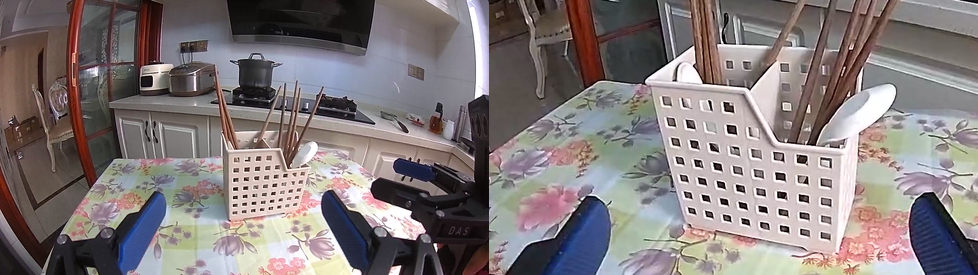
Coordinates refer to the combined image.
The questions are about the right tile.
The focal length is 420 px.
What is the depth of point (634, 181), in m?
0.441
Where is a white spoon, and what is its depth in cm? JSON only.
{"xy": [860, 108], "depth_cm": 27.9}
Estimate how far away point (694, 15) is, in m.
0.359
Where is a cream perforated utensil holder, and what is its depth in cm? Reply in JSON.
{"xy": [758, 160], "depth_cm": 30.1}
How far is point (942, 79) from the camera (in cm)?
71.3
